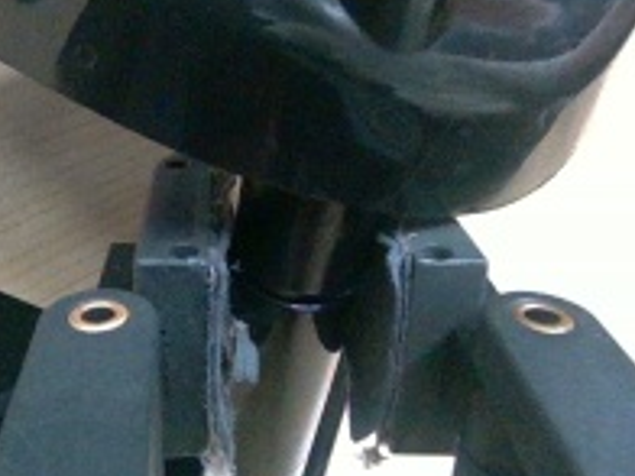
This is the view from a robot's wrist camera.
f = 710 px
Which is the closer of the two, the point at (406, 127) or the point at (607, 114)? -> the point at (406, 127)
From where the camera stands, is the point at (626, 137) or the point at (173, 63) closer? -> the point at (173, 63)
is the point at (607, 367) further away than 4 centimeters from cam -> yes
